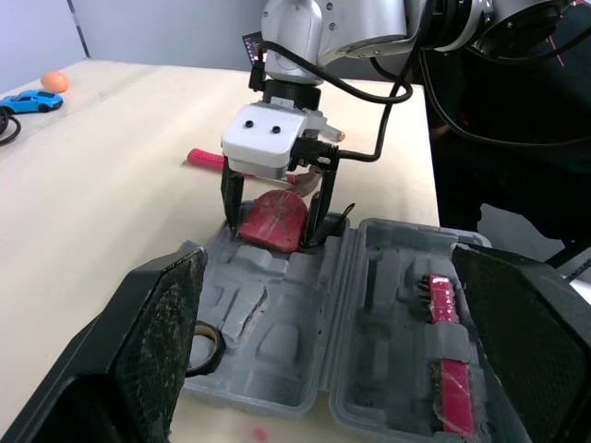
- how far is the red tool handle at (205, 157) from the spot at (343, 312) in real life
Report lengths in cm. A rough figure will do. Just the number.
= 29
- Is the red tool handle at (205, 157) less than 65 centimetres out from the lens? Return a boolean.
= True
- Judging from the image, how far is the spot at (487, 251) from the spot at (374, 391), in cm? A rough figure will do. Just the number.
= 17
- Looking at this photo, what's the depth of the spot at (343, 312), in cm? A rough figure will do. Just the number.
= 27
- If you measured from the camera, how much farther would the spot at (106, 174) be than the spot at (270, 13), in cm? A rough figure will do. Just the number.
= 20
- What depth does the camera see the spot at (481, 186) at, in cm? A rough figure will do. Just the number.
= 87
